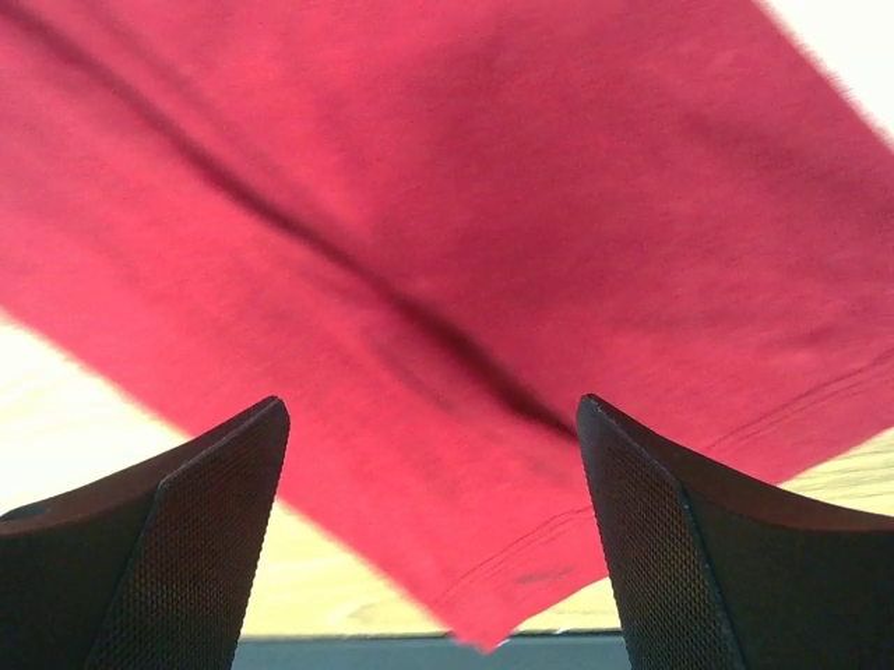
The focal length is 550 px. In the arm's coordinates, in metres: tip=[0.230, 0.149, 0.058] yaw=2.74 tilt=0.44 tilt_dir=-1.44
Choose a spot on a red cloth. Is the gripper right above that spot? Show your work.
Red cloth: pixel (429, 222)
Where the gripper would land: (464, 332)
Gap right in the picture ≈ -0.011 m
Gap up in the picture ≈ 0.039 m
Picture right, in the arm's axes = (cos(yaw), sin(yaw)) = (cos(2.74), sin(2.74)) = (-0.920, 0.391)
Picture up, in the arm's axes = (-sin(yaw), cos(yaw)) = (-0.391, -0.920)
Move = gap right × picture right + gap up × picture up = -0.011 × (-0.920, 0.391) + 0.039 × (-0.391, -0.920) = (-0.005, -0.040) m
New position = tip + move = (0.230, 0.149) + (-0.005, -0.040) = (0.225, 0.109) m
Length of the move = √((-0.005)² + (-0.040)²) = 0.040 m
Lined up (within 0.02 m)? 0.040 ≥ 0.02, so no
